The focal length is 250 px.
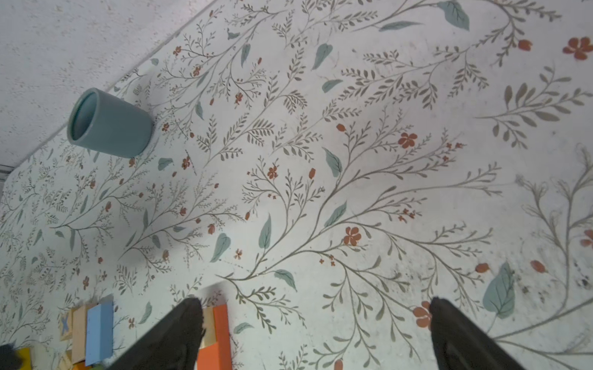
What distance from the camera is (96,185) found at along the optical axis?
0.455m

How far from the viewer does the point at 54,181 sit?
0.541 m

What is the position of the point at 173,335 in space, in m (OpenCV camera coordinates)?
(-0.036, 0.042, 0.082)

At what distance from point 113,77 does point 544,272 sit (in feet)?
2.218

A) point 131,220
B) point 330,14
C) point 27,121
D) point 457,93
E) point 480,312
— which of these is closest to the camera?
point 480,312

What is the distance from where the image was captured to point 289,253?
245mm

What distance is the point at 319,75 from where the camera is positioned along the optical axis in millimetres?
266

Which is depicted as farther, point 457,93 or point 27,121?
point 27,121

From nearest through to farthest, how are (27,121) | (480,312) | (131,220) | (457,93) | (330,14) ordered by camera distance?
(480,312) < (457,93) < (330,14) < (131,220) < (27,121)

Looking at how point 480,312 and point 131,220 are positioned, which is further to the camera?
point 131,220

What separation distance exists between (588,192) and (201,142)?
37.0 centimetres

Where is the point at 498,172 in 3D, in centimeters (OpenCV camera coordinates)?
(14.6, -0.9, 17.1)

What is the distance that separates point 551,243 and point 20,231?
82.9 cm

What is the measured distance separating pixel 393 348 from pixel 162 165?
0.349 m

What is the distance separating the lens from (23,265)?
0.525 m

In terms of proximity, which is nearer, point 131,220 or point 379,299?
point 379,299

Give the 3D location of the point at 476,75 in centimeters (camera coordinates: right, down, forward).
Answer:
(14.6, -8.3, 18.8)

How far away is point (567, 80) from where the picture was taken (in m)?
0.158

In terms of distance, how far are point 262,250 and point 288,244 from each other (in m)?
0.031

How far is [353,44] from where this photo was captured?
0.828 feet

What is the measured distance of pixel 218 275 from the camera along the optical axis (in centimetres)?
28.4

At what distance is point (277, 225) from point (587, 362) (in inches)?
8.95

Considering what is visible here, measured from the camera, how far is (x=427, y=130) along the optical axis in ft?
0.658
